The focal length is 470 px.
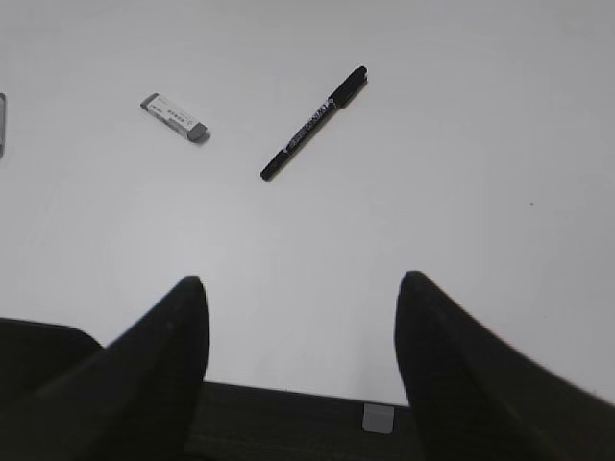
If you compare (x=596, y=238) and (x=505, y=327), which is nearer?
(x=505, y=327)

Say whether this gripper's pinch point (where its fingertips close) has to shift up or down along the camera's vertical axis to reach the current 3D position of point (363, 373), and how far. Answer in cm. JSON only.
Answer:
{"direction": "down", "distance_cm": 7.9}

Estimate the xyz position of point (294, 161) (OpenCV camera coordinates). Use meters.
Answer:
(-0.012, -0.041, 0.377)

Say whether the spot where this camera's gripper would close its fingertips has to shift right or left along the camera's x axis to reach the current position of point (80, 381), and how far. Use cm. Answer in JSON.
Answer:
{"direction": "left", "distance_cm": 3.5}

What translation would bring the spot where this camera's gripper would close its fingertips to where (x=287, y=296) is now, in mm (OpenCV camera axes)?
(-14, 33, 207)

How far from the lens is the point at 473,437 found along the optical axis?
0.07 meters

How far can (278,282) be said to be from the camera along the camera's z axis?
13.10 inches

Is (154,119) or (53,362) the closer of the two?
(53,362)

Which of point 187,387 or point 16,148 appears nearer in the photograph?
point 187,387

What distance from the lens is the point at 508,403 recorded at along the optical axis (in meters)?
0.07

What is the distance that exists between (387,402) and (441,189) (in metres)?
0.16

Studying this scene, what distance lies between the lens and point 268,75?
16.35 inches

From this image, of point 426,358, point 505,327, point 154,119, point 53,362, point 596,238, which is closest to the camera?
point 426,358

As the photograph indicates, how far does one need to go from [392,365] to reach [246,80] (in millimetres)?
263

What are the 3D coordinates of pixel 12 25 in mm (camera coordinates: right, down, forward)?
(-271, -171, 432)

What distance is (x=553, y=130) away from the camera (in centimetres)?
39.7

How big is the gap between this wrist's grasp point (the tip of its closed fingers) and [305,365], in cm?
20.2

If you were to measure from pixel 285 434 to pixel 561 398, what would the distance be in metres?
0.26

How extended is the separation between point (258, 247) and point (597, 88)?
32.7 centimetres

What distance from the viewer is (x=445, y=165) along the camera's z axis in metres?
0.38

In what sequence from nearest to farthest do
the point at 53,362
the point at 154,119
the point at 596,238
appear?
1. the point at 53,362
2. the point at 596,238
3. the point at 154,119

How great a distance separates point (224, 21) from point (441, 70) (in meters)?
0.20

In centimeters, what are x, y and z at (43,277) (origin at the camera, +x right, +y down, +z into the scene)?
(-18.5, 4.5, 33.1)

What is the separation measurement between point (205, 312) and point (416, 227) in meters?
0.26

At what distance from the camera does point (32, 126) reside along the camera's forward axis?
15.16 inches

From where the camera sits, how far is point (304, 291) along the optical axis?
1.084 ft

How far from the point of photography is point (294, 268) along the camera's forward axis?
13.29 inches
